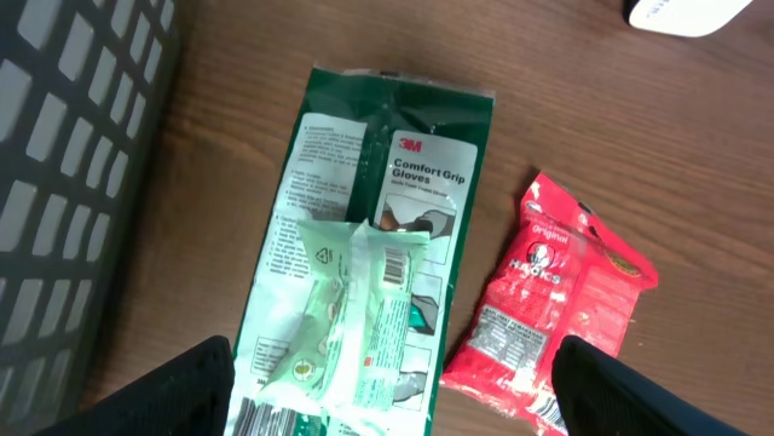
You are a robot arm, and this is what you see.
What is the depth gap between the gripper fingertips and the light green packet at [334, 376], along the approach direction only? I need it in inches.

3.4 inches.

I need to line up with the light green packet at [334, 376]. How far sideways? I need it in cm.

3.0 centimetres left.

